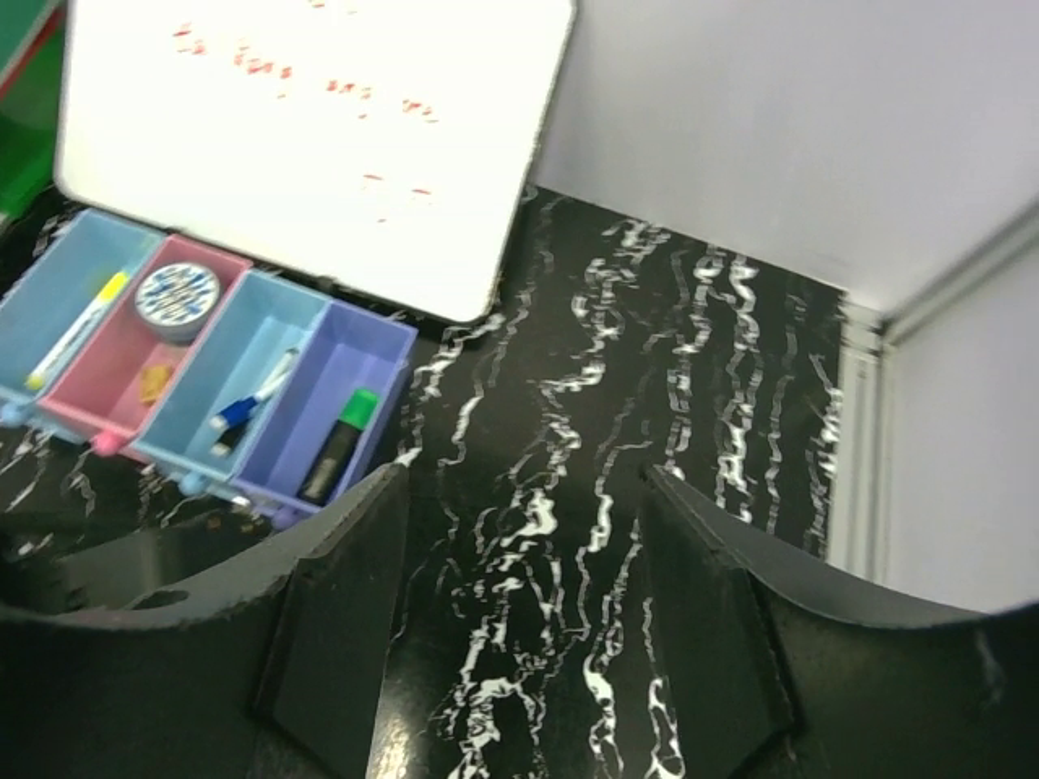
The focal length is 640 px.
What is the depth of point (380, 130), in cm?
54.5
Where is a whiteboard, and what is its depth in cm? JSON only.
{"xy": [348, 142], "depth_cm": 54.9}
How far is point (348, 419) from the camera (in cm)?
53.5
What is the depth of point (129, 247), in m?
0.551
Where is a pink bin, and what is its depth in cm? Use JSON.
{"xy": [94, 398], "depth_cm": 49.7}
